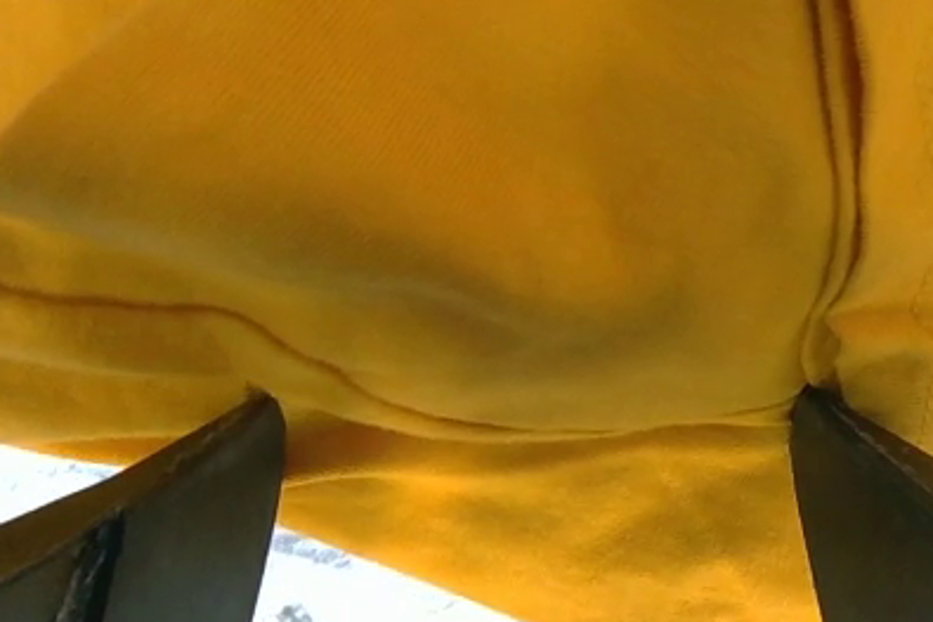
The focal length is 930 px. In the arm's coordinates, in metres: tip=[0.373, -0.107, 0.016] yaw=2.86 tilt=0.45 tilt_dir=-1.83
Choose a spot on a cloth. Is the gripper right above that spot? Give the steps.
Cloth: at (525, 102)
Going straight down, the gripper lands at: (532, 421)
Gap right in the picture ≈ 0.000 m
Gap up in the picture ≈ 0.053 m
Picture right, in the arm's axes = (cos(yaw), sin(yaw)) = (cos(2.86), sin(2.86)) = (-0.961, 0.278)
Picture up, in the arm's axes = (-sin(yaw), cos(yaw)) = (-0.278, -0.961)
Move = gap right × picture right + gap up × picture up = 0.000 × (-0.961, 0.278) + 0.053 × (-0.278, -0.961) = (-0.015, -0.051) m
New position = tip + move = (0.373, -0.107) + (-0.015, -0.051) = (0.358, -0.158) m
Distance to move = √((-0.015)² + (-0.051)²) = 0.053 m
Lined up (within 0.02 m)? 0.053 ≥ 0.02, so no
